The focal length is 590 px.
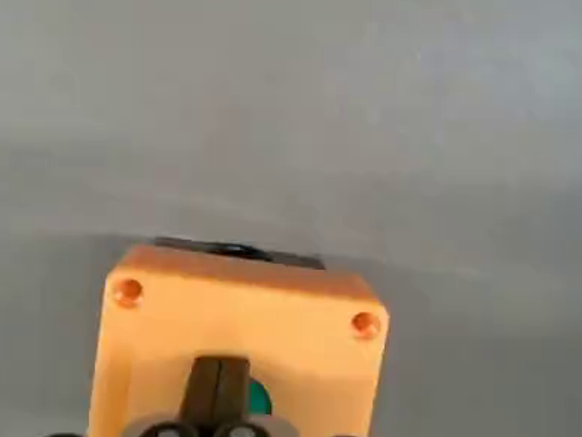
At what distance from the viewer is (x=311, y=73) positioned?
226 millimetres

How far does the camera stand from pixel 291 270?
17.8 cm

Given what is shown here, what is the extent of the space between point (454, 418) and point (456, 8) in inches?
6.62

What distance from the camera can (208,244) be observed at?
232mm

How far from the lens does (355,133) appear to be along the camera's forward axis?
231mm

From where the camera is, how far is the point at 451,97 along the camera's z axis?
23.3 centimetres

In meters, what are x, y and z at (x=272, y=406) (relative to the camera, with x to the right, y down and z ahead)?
(-0.005, 0.051, 0.160)

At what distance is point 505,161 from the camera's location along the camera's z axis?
23.9cm

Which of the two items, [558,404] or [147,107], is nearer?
[147,107]

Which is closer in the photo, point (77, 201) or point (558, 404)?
point (77, 201)

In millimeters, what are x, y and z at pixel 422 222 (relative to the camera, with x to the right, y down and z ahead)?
(53, 1, 239)

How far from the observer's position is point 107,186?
8.87 inches

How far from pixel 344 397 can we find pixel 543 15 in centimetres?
16.8

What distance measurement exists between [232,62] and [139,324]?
0.373 ft

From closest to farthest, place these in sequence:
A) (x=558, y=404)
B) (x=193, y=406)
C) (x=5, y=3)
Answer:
(x=193, y=406)
(x=5, y=3)
(x=558, y=404)

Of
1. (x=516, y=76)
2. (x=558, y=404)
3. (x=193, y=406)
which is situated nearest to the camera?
(x=193, y=406)

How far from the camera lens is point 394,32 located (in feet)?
0.743

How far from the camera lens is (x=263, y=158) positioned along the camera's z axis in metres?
0.229

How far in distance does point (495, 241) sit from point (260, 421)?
15.2 centimetres

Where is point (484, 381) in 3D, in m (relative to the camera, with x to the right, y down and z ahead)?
(0.081, 0.069, 0.253)

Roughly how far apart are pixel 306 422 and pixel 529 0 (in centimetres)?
18.0

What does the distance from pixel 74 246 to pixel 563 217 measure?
0.198m

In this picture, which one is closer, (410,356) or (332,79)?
(332,79)
